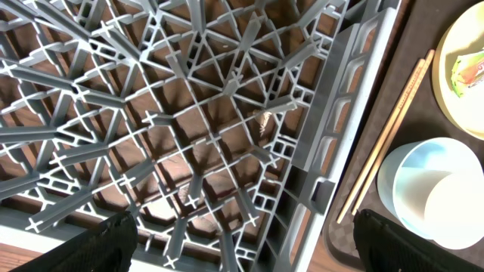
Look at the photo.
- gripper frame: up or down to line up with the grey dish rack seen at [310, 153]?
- down
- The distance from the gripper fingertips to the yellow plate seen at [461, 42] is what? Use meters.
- 0.396m
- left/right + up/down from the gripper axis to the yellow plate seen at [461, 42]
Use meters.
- 0.286m to the right; 0.042m up
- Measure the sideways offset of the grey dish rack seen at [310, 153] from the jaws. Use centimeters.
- 7.0cm to the right
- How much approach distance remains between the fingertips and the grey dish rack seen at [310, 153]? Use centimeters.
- 15.3cm
